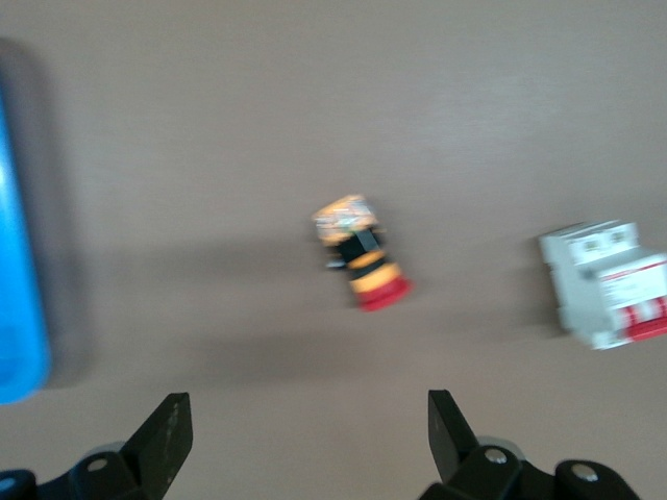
Were the photo reflected across its vertical midline, where would the white circuit breaker at pixel (610, 280) end up, right or left?
left
To tow the white circuit breaker at pixel (610, 280) toward the nearer side edge of the picture, do you pull it left?
no
